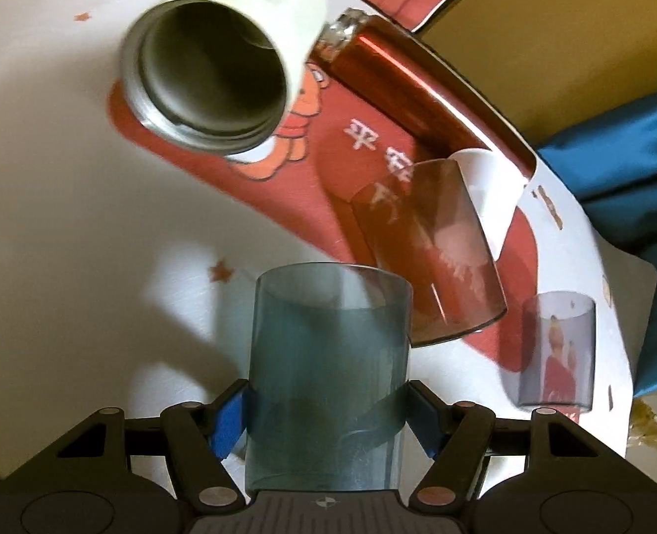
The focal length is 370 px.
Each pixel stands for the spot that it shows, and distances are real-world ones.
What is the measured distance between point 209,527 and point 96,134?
7.41 inches

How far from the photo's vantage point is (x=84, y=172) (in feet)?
0.494

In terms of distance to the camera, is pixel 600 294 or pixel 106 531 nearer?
pixel 106 531

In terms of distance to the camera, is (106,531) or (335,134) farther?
(335,134)

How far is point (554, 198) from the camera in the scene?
413mm

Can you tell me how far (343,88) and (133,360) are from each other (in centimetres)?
23.5

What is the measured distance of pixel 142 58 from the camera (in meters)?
0.146

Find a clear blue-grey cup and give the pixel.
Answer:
(329, 372)

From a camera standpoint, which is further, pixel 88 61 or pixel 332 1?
pixel 332 1

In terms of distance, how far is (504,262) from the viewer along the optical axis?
29.8cm

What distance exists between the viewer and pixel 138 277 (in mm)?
152

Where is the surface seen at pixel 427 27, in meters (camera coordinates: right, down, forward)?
(0.168, -0.416, 0.525)

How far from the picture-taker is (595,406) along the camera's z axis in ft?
1.090

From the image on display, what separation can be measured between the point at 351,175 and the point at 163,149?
0.118 meters

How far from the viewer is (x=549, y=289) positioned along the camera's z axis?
13.14 inches

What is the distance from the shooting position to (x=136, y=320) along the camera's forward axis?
14.6cm

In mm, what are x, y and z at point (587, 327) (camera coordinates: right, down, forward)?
(201, 42, 233)

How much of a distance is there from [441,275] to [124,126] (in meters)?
0.184
